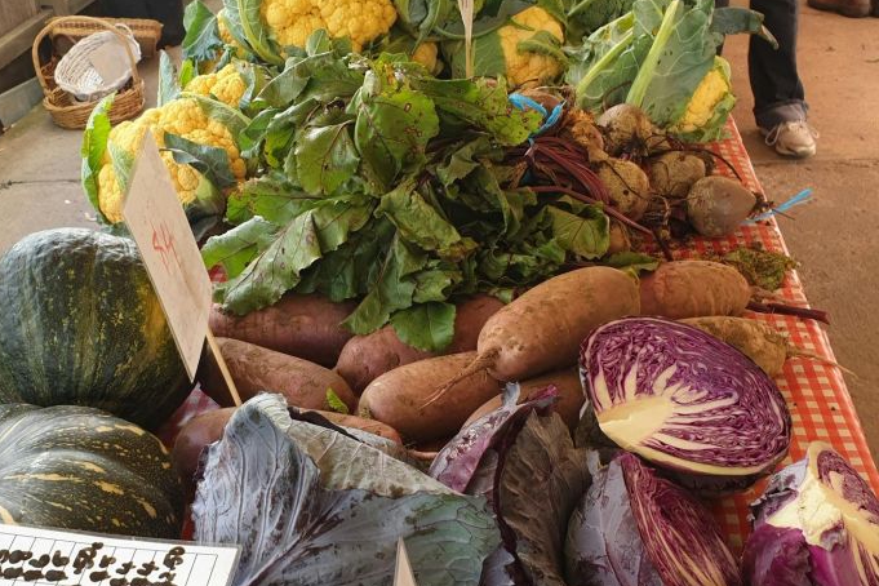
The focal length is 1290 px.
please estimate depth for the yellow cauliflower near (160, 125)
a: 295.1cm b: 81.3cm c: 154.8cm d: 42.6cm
c

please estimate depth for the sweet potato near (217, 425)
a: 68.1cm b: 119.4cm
b

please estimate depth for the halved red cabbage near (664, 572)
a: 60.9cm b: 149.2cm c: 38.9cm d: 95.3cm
d

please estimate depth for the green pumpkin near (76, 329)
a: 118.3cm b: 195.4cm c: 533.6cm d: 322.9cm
a

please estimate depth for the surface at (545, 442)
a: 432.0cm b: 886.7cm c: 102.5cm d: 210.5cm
c

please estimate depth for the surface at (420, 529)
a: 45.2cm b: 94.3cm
b

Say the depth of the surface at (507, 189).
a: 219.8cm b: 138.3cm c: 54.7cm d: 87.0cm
b

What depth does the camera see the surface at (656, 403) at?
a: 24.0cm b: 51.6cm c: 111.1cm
c

